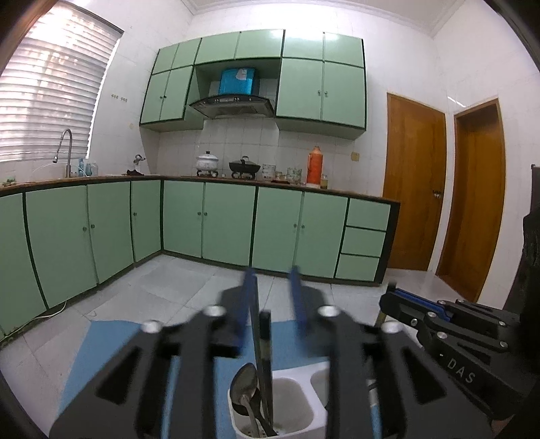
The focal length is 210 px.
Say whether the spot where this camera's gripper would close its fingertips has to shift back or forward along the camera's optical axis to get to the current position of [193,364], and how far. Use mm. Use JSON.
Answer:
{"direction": "back", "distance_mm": 77}

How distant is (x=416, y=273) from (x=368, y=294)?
1.028 m

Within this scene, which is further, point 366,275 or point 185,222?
point 185,222

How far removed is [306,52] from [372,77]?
0.914 metres

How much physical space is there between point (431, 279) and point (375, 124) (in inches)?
73.77

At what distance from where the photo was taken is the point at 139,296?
3.754 feet

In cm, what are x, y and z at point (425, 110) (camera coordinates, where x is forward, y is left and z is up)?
(172.5, -187.6, 134.7)

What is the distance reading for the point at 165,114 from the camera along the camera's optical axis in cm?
174.8

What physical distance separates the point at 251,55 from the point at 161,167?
1718mm

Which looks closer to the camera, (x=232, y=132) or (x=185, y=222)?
(x=185, y=222)

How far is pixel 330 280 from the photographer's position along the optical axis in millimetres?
1703

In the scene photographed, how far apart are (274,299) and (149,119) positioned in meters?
2.187

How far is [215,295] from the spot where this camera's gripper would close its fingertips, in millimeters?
1386

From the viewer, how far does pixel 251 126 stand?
209.6 centimetres

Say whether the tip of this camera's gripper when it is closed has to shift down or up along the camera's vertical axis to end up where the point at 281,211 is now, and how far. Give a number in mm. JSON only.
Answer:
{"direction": "up", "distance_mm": 119}

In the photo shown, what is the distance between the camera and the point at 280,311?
50.51 inches

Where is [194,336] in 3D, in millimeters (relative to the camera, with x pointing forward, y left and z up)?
(67, 29, -44)

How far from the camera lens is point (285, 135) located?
2.063 meters

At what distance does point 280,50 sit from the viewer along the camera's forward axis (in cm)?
146.2

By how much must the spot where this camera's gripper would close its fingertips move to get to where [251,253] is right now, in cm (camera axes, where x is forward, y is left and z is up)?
(163.9, 16.7, -24.0)

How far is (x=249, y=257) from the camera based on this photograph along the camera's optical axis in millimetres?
1782

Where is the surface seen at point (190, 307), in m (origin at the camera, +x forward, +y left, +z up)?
(1.184, 0.518, -0.548)

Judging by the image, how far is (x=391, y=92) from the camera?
1.766 m

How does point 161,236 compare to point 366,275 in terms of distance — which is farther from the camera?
point 161,236

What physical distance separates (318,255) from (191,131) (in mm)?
1991
